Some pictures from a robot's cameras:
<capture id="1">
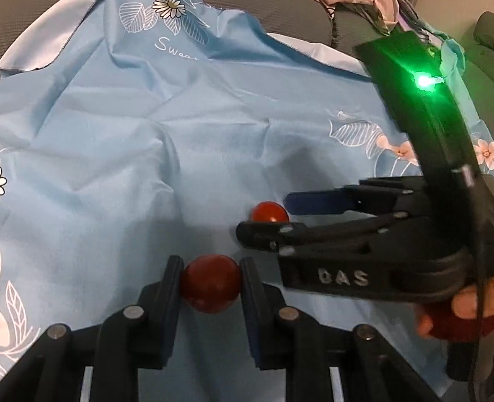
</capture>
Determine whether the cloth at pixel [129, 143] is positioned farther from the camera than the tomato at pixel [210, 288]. yes
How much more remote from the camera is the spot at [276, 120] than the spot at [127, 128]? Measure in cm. I'd say 6.5 centimetres.
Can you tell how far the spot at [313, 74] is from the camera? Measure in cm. Roughly 49.1 centimetres.
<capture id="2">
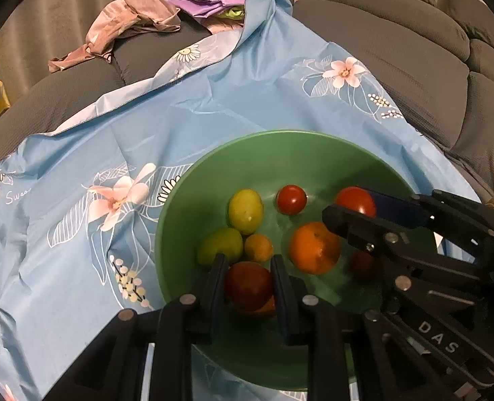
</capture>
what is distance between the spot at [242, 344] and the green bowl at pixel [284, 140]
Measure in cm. Looks like 17.9 centimetres.
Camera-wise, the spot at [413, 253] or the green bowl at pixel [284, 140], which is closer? It looks like the spot at [413, 253] is nearer.
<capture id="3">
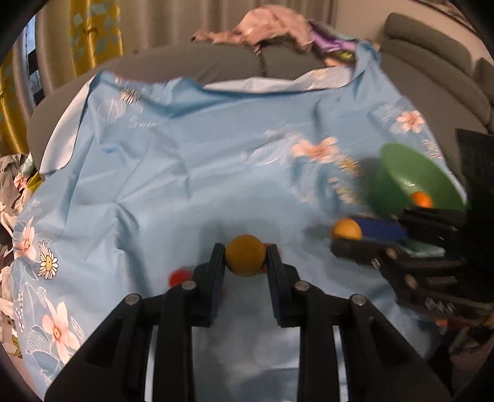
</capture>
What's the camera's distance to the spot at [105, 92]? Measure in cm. Depth: 30.0 centimetres.
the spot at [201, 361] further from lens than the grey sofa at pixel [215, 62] no
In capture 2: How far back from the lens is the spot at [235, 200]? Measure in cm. Estimated at 19.8 centimetres.
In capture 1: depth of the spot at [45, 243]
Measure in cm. Estimated at 13.2 centimetres.
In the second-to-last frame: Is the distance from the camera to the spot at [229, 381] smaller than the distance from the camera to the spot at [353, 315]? no
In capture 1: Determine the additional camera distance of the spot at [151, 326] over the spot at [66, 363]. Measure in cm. The spot at [151, 326] is farther by 2.2 centimetres.
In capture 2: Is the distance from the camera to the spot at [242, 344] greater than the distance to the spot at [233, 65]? no
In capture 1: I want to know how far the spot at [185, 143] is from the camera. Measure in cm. Looks like 21.3 centimetres.
